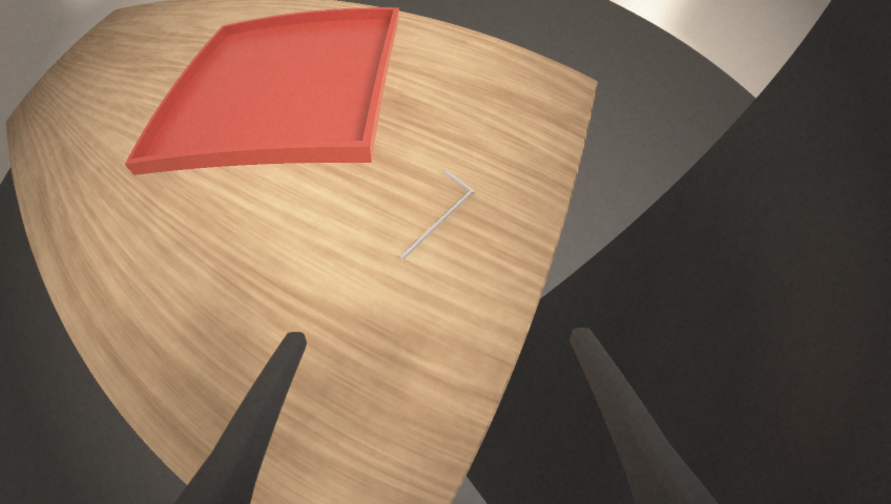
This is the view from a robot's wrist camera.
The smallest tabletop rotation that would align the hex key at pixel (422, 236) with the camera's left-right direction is 49 deg.
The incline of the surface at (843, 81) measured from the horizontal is 90 deg.
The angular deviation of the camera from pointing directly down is 25 deg.
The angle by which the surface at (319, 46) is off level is 0 deg.
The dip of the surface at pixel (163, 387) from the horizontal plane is 0 deg.
